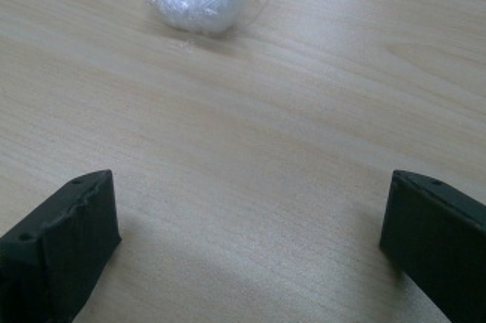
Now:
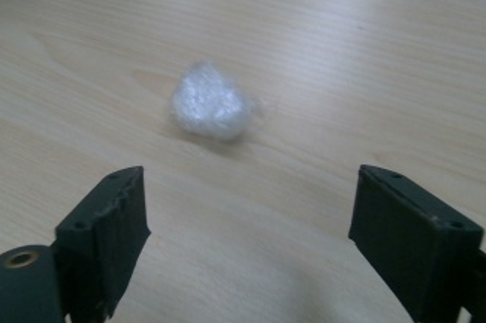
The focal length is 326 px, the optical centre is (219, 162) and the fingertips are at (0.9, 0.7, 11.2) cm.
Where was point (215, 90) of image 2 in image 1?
out of view
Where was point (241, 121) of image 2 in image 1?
[233, 6]
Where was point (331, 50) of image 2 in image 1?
out of view
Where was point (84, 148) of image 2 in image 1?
[54, 49]
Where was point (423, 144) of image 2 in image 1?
[445, 35]
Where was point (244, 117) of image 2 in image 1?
[236, 0]
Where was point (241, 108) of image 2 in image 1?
out of view
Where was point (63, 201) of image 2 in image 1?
[31, 103]
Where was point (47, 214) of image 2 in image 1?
[13, 117]
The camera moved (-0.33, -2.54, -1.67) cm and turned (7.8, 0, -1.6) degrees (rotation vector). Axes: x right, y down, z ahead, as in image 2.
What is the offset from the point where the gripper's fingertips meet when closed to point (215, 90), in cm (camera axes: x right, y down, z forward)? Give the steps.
Same point in image 1: out of view, so can't triangulate
Depth by eye ≈ 17.6 cm
Right of the camera = (x − centre x) × depth / focal length = (215 − 219) × 17.6 / 326 = -0.2 cm
Down from the camera = (y − centre y) × depth / focal length = (90 − 162) × 17.6 / 326 = -3.9 cm
From the fingertips = (right, down, depth) − fingertips = (-0.2, -3.9, 17.6) − (0.9, 0.7, 11.2) = (-1.1, -4.6, 6.4) cm
Between the fingers? no
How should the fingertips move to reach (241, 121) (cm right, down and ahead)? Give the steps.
Same point in image 1: (233, 6)
Lens distortion: small
With the camera's turn undone = (233, 6) rotated by (-7.8, 0, 1.6) degrees = (236, 58)
Shift in y = 58 − 121 = -63 px
Pixels from centre = 58 − 162 = -104 px
Depth = (focal length × move down − pixels from centre × move ahead) / shift = (326 × (-2.54) − (-104) × (-1.67)) / (-63) = (-828.04 − 173.68) / (-63) = -1001.72 / (-63) = 15.9 cm
Right of the camera = (x − centre x) × depth / focal length = (241 − 219) × 15.9 / 326 = 1.1 cm
Down from the camera = (y − centre y) × depth / focal length = (121 − 162) × 15.9 / 326 = -2.0 cm
From the fingertips = (right, down, depth) − fingertips = (1.1, -2.0, 15.9) − (0.9, 0.7, 11.2) = (0.2, -2.7, 4.7) cm
Between the fingers? no
